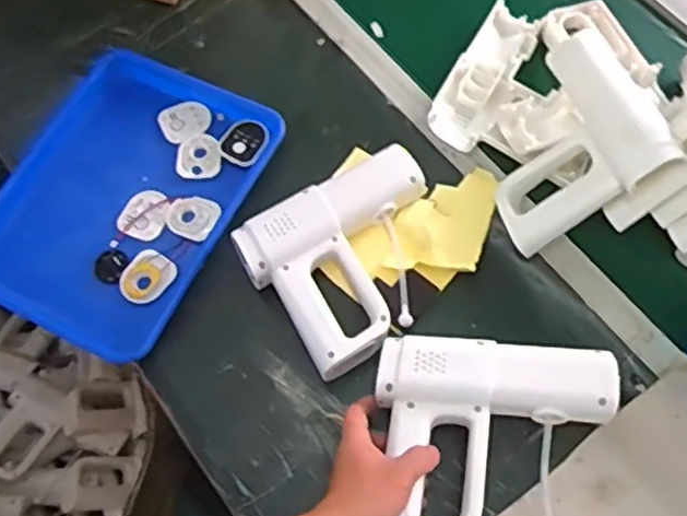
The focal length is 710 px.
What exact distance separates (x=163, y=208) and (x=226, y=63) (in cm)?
23.5

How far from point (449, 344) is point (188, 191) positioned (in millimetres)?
369

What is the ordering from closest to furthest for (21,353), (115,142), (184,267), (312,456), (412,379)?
(412,379) → (312,456) → (184,267) → (115,142) → (21,353)

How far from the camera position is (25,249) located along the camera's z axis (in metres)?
0.815

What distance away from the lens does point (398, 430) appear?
0.639 metres

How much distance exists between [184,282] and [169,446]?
1.568ft

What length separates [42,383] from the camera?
4.589 feet

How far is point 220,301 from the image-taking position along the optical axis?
758 millimetres

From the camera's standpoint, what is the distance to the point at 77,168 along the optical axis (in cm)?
85.2

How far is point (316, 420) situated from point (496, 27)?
0.538 m

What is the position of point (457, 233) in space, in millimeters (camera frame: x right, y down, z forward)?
(126, -27, 789)

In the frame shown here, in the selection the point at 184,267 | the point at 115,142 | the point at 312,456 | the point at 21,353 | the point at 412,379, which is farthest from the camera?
the point at 21,353

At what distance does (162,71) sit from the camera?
893 millimetres

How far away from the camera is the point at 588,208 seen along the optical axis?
0.726 m

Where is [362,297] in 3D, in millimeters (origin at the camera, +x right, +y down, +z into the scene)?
(19, 41, 733)

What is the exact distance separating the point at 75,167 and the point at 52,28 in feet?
1.540

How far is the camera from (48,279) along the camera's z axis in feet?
2.619

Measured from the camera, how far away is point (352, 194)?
760 mm

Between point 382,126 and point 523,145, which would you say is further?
point 382,126

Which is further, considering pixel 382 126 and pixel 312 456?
pixel 382 126

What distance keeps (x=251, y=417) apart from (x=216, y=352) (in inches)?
3.03

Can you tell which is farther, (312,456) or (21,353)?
(21,353)

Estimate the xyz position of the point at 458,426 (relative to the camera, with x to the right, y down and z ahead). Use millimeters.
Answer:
(106, 156, 655)
